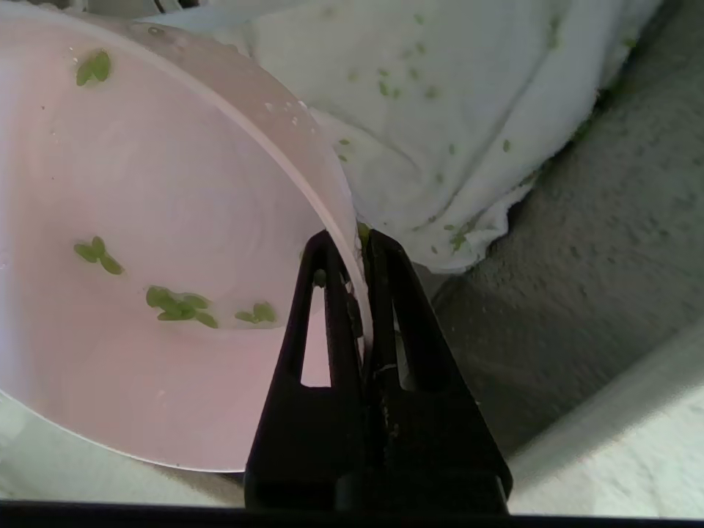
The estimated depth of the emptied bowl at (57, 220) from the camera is 6 inches.
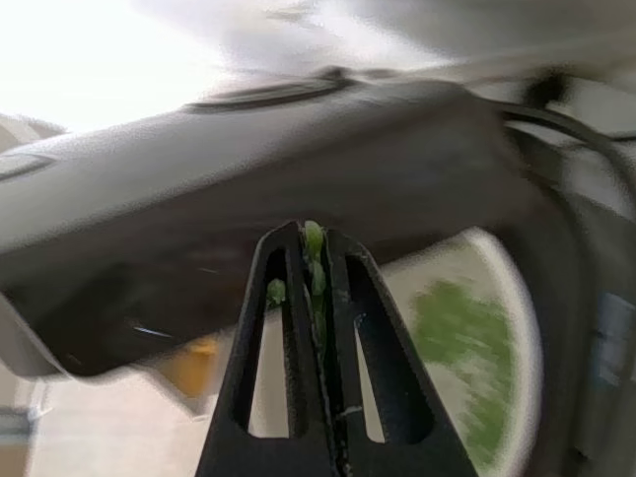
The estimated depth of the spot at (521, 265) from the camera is 14 inches.
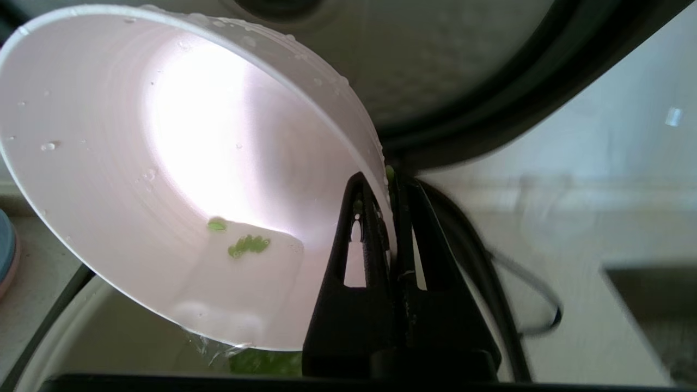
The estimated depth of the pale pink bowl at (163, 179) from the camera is 6 inches.
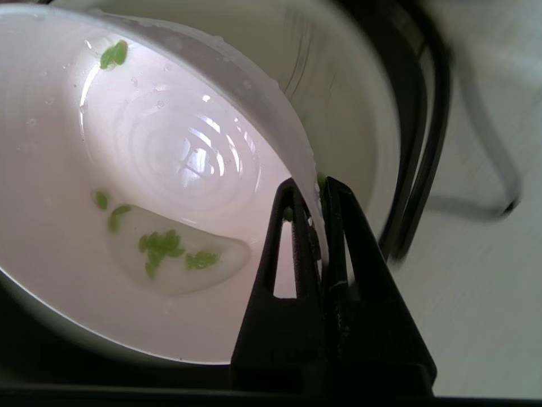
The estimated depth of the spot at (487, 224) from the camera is 15 inches.
